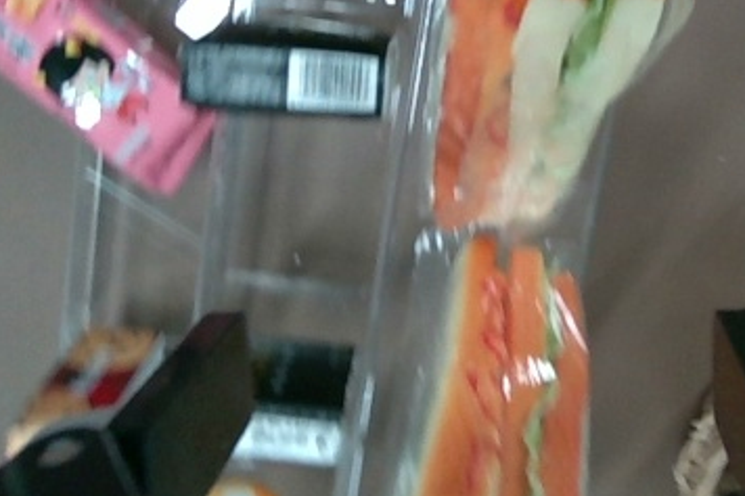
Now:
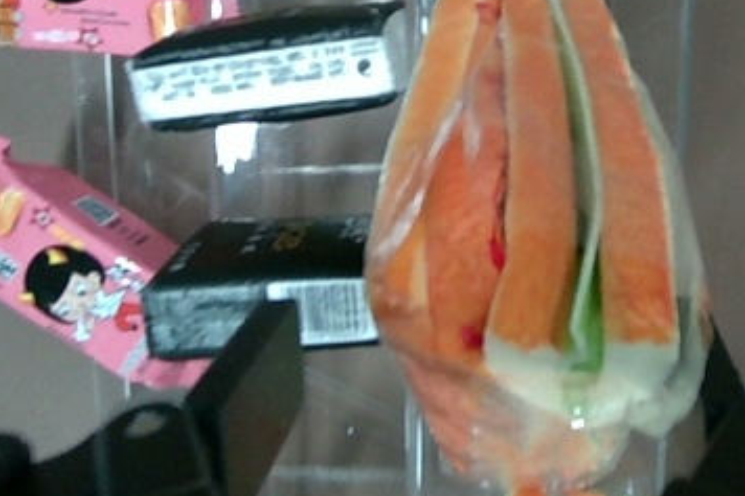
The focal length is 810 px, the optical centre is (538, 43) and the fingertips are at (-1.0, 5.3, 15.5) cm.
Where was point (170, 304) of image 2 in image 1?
[206, 62]
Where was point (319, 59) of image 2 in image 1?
out of view
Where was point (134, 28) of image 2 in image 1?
out of view
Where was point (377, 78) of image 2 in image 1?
out of view
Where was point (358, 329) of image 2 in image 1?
[360, 98]
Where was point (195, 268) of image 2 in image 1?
[228, 37]
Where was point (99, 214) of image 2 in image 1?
[112, 15]
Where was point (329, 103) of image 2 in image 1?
out of view
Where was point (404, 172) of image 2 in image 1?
out of view
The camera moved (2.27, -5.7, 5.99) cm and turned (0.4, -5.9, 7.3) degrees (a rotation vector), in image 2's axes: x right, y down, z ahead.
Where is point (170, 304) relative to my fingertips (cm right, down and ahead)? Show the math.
In image 1: (206, 62)
Lens distortion: small
With the camera's turn undone = (206, 62) rotated by (-0.4, 5.9, -7.3) degrees = (305, 102)
Shift in y = 102 − 304 = -202 px
Pixels from centre = 102 − 43 = 59 px
Depth = (focal length × move down − pixels from centre × move ahead) ÷ shift = (810 × (-5.7) − 59 × 5.99) ÷ (-202) = (-4617 − 353.41) ÷ (-202) = -4970.41 ÷ (-202) = 24.6 cm
Right of the camera = (x − centre x) × depth ÷ focal length = (170 − 538) × 24.6 ÷ 810 = -11.2 cm
Down from the camera = (y − centre y) × depth ÷ focal length = (304 − 43) × 24.6 ÷ 810 = 7.9 cm
From the fingertips = (right, down, depth) − fingertips = (-11.2, 7.9, 24.6) − (-1.0, 5.3, 15.5) = (-10.2, 2.6, 9.1) cm
If I closed now, would that point be between the fingertips? no
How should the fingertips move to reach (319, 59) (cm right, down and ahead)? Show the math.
In image 1: out of view, so can't triangulate
Depth ≈ 23.0 cm
Right of the camera = (x − centre x) × depth ÷ focal length = (319 − 538) × 23.0 ÷ 810 = -6.2 cm
Down from the camera = (y − centre y) × depth ÷ focal length = (59 − 43) × 23.0 ÷ 810 = 0.5 cm
From the fingertips = (right, down, depth) − fingertips = (-6.2, 0.5, 23.0) − (-1.0, 5.3, 15.5) = (-5.2, -4.8, 7.5) cm
If I closed now, would that point be between the fingertips? no
